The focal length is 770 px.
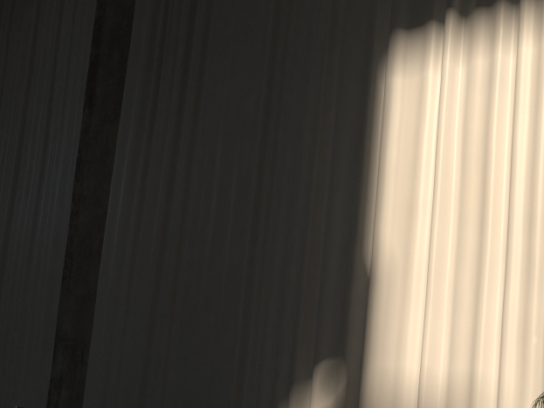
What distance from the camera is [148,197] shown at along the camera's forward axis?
891 cm

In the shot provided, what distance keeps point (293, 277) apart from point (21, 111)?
6325 millimetres

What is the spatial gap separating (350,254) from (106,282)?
3766 millimetres

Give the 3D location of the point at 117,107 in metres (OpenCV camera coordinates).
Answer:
(-1.98, -1.22, 10.21)

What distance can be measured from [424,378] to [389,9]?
3341 mm

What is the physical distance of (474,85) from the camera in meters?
6.12

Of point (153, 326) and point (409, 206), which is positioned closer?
point (409, 206)

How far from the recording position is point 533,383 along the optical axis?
514 centimetres

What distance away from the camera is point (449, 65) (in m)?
6.28

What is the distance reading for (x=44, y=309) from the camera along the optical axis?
33.0ft

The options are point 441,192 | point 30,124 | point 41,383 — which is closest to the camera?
point 441,192

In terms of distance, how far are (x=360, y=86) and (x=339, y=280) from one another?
1.76 m

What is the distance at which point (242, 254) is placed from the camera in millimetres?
7646

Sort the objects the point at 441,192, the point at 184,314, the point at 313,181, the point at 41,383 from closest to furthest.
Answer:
1. the point at 441,192
2. the point at 313,181
3. the point at 184,314
4. the point at 41,383

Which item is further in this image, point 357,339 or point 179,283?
point 179,283

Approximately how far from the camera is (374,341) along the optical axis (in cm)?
616

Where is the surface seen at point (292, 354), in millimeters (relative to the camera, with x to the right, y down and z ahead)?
(179, 1352, 6822)

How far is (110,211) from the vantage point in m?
9.43

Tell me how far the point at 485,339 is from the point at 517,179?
1198mm

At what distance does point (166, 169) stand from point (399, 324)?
373 centimetres

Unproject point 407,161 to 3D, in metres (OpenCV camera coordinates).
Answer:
(1.13, -0.35, 6.43)

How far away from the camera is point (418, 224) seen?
6.17 metres

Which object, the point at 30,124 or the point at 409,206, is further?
the point at 30,124
